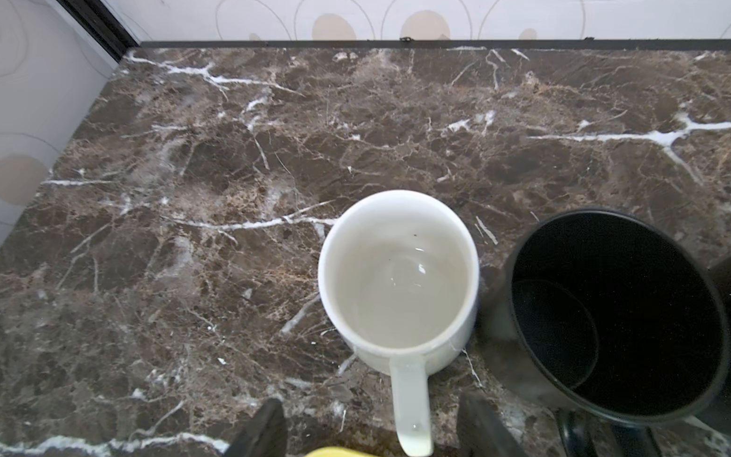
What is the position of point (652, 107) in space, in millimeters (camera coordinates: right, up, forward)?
(243, 96, 261)

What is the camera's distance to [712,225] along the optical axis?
21.7cm

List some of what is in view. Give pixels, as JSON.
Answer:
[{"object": "white mug", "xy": [398, 284]}]

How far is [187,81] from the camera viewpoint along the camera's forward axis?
0.386m

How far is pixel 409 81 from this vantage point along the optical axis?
321 millimetres

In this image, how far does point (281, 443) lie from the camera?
89 mm

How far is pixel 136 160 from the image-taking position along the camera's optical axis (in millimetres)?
348

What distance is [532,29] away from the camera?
33.5cm

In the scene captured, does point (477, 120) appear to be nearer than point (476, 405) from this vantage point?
No

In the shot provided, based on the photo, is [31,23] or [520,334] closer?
[520,334]

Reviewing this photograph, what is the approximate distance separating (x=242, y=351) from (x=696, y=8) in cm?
49.3

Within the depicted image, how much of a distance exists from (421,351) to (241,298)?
0.176 metres

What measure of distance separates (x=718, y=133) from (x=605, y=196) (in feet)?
0.341

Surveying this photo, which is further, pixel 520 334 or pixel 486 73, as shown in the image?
pixel 486 73

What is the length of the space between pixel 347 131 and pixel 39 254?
0.328m

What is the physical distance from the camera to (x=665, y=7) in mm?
292

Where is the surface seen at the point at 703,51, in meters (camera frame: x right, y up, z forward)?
(0.301, 0.147, 0.273)

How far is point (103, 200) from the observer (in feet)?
1.096
